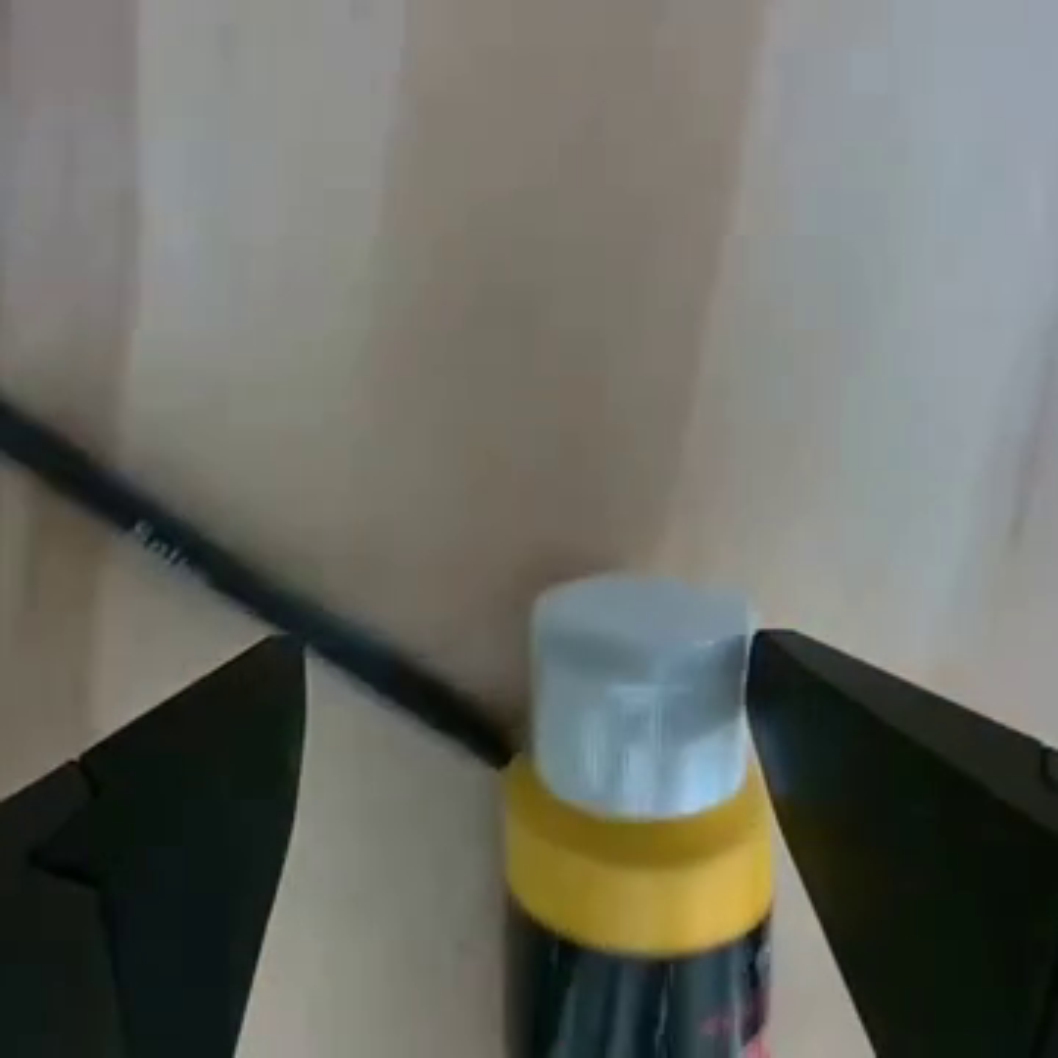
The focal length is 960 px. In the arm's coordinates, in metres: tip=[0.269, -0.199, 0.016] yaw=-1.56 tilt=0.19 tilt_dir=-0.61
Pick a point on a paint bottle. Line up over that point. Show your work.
Paint bottle: pixel (636, 794)
Spot straight below the gripper: (537, 658)
Gap right in the image ≈ 0.012 m
Gap up in the image ≈ -0.015 m
Image right, in the arm's axes = (cos(yaw), sin(yaw)) = (cos(-1.56), sin(-1.56)) = (0.011, -1.000)
Image up, in the arm's axes = (-sin(yaw), cos(yaw)) = (1.000, 0.011)
Move = gap right × image right + gap up × image up = 0.012 × (0.011, -1.000) + (-0.015) × (1.000, 0.011) = (-0.015, -0.012) m
New position = tip + move = (0.269, -0.199) + (-0.015, -0.012) = (0.254, -0.211) m
Length of the move = √((-0.015)² + (-0.012)²) = 0.019 m
Lined up already (within 0.02 m)? 0.019 < 0.02, so yes
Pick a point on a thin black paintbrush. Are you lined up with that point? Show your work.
Thin black paintbrush: pixel (83, 483)
Spot straight below the gripper: (537, 658)
Gap right in the image ≈ -0.056 m
Gap up in the image ≈ 0.021 m
Image right, in the arm's axes = (cos(yaw), sin(yaw)) = (cos(-1.56), sin(-1.56)) = (0.011, -1.000)
Image up, in the arm's axes = (-sin(yaw), cos(yaw)) = (1.000, 0.011)
Move = gap right × image right + gap up × image up = -0.056 × (0.011, -1.000) + 0.021 × (1.000, 0.011) = (0.020, 0.056) m
New position = tip + move = (0.269, -0.199) + (0.020, 0.056) = (0.289, -0.143) m
Length of the move = √(0.020² + 0.056²) = 0.059 m
Lined up (within 0.02 m)? 0.059 ≥ 0.02, so no
